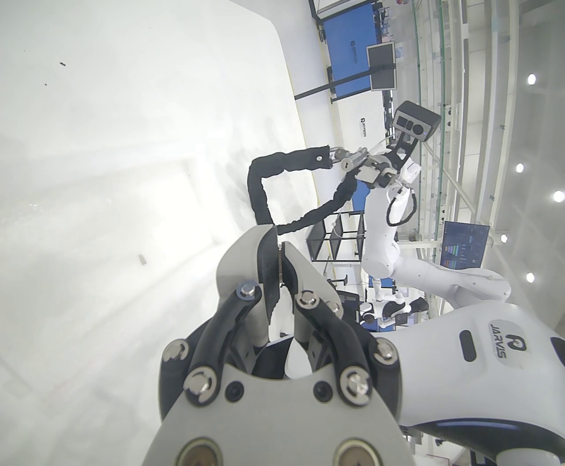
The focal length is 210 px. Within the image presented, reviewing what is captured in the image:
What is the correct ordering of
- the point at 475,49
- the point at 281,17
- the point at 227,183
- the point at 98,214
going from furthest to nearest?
1. the point at 475,49
2. the point at 281,17
3. the point at 227,183
4. the point at 98,214

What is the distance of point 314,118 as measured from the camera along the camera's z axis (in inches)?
129.80

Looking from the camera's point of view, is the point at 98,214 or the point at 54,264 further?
the point at 98,214

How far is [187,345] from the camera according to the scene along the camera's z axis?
3.01 inches

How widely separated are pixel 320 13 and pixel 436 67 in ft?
8.325

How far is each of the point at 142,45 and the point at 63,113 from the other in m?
0.143

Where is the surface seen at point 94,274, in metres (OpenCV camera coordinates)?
(-0.166, 0.030, 0.182)

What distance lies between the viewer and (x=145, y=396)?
22.9 centimetres

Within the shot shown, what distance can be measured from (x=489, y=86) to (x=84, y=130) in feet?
18.803

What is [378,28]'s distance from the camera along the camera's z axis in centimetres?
317.8

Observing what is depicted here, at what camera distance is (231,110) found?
392 mm

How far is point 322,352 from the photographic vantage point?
78 millimetres

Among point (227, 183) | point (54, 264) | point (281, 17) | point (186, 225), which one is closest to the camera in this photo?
point (54, 264)

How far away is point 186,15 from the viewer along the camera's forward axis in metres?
0.296

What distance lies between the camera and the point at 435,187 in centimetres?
484.8

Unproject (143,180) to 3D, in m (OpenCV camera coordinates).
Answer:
(-0.149, -0.068, 0.226)

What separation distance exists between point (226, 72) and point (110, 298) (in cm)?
42.0

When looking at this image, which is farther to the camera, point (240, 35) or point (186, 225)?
point (240, 35)

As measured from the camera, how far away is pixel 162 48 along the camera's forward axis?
0.263 metres

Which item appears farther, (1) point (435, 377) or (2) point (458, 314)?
(2) point (458, 314)

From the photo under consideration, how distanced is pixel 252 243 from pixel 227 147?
0.327 meters

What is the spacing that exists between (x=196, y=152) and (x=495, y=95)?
17.755 feet

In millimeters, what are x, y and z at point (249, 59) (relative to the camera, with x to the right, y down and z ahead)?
(-66, -403, 449)
